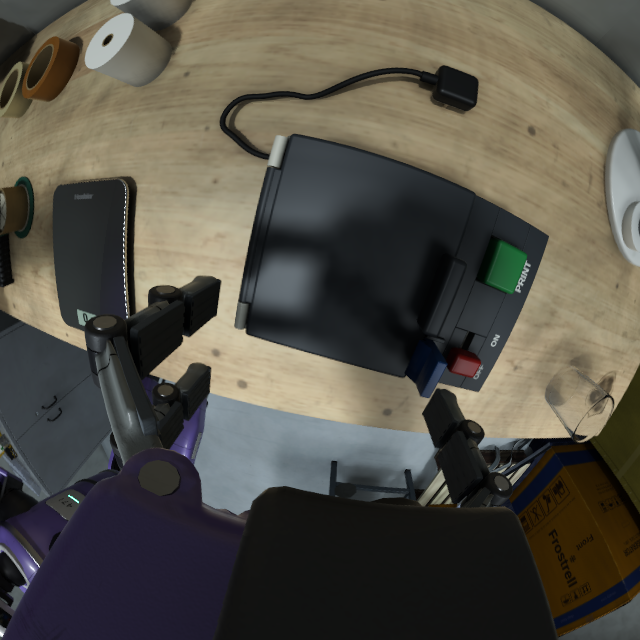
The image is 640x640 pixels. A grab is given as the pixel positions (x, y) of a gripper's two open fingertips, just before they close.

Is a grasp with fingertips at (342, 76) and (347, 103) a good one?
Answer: Yes

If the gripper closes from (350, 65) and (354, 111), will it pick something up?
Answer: Yes

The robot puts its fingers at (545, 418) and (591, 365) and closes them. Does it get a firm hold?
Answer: No

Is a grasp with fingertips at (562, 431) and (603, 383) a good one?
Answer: Yes

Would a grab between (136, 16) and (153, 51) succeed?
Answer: No

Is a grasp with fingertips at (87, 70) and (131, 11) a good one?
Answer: No

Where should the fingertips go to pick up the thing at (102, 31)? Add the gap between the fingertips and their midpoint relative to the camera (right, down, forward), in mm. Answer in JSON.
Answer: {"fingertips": [[101, 81], [150, 19]], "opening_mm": 90, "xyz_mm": [-215, -297, 147]}

